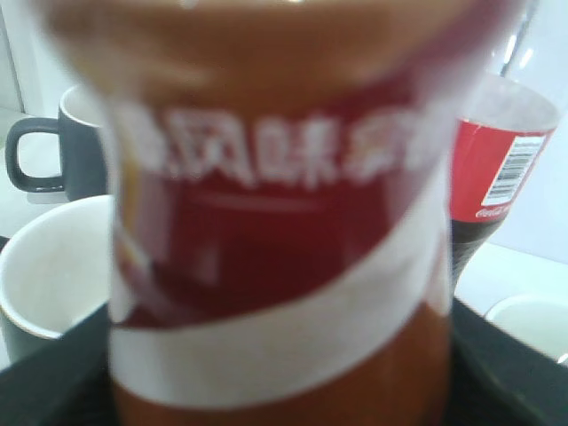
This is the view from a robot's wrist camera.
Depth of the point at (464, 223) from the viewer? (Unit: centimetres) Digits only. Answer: 19.8
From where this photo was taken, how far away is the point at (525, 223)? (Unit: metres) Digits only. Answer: 0.329
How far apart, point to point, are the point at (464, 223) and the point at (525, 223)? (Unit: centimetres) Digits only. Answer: 16.5
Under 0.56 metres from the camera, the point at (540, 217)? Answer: yes
